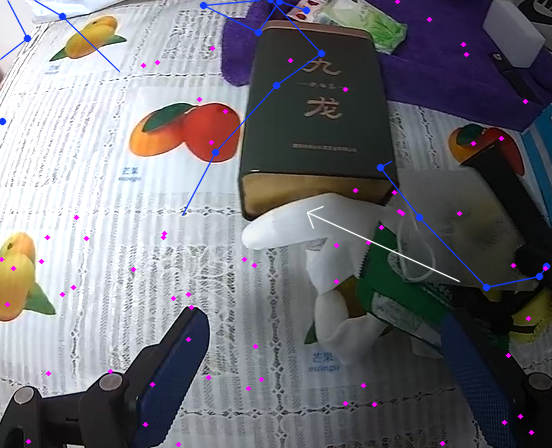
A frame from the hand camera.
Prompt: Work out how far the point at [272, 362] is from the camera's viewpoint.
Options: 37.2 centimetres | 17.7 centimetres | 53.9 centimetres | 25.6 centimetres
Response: 17.7 centimetres

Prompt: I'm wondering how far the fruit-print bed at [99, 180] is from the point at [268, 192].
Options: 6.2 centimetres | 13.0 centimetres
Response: 13.0 centimetres

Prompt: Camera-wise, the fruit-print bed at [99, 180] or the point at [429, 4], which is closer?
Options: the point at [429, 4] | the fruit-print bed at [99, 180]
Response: the fruit-print bed at [99, 180]

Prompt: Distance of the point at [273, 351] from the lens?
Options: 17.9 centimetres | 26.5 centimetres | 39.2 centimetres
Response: 17.9 centimetres

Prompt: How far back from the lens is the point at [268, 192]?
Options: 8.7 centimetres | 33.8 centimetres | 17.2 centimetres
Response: 17.2 centimetres

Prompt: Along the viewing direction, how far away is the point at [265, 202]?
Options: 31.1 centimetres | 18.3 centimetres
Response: 18.3 centimetres

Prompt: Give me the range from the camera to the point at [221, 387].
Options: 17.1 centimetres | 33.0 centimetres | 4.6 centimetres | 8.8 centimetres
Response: 17.1 centimetres

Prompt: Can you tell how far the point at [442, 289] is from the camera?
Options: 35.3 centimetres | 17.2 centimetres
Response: 17.2 centimetres

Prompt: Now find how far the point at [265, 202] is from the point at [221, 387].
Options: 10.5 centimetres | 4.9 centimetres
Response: 10.5 centimetres

